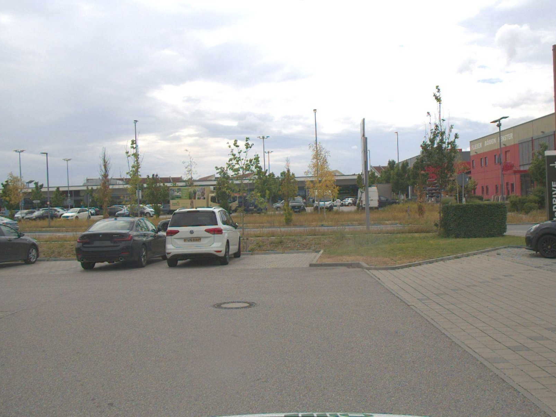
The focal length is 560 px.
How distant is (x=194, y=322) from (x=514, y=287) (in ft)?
19.3

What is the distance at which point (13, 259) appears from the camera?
61.4 ft

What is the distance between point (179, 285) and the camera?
466 inches

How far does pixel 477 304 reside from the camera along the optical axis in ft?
28.0

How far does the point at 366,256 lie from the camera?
1625 cm

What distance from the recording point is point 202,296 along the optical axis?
33.0 ft

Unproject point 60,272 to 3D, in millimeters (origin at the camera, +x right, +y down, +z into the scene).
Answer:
(-6173, 1740, 16216)

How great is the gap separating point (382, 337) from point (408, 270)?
22.0 feet

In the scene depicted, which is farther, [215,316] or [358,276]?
[358,276]

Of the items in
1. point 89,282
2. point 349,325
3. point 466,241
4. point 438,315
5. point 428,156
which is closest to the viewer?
point 349,325

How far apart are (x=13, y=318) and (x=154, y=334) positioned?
9.04 feet

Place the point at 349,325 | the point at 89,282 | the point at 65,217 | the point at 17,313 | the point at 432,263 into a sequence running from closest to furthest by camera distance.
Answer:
the point at 349,325
the point at 17,313
the point at 89,282
the point at 432,263
the point at 65,217

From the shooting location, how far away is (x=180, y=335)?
704 centimetres

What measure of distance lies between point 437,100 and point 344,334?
18560 mm

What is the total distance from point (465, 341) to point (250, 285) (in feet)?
19.1

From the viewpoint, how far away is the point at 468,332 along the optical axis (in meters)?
6.80

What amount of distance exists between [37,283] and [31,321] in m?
5.87

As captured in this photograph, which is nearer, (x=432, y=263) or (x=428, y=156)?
(x=432, y=263)

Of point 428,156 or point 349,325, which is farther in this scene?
point 428,156

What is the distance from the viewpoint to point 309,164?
53575mm

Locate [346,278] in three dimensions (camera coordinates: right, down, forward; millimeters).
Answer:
(1482, 1429, 11989)

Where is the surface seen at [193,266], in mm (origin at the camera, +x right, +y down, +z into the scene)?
(-2440, 1597, 16288)

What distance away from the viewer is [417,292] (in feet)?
32.8
